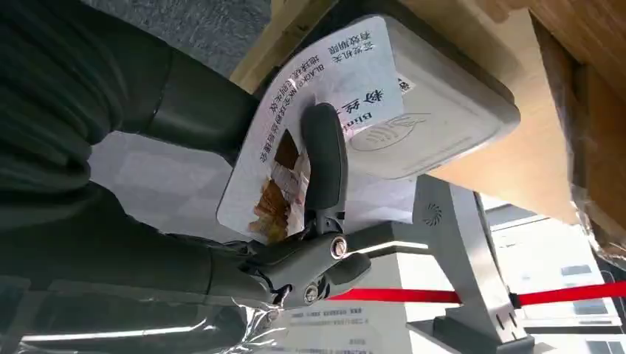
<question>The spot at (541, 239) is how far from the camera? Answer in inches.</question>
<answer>The distance from the camera to the spot at (541, 239) is 131.6 in.</answer>
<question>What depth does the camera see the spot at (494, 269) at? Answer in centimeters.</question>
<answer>The spot at (494, 269) has a depth from the camera of 125.0 cm.</answer>
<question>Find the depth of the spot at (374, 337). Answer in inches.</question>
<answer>From the lens, the spot at (374, 337) is about 128.1 in away.</answer>
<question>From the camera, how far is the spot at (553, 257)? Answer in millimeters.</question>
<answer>The z-distance from the camera to the spot at (553, 257) is 3247 mm.</answer>
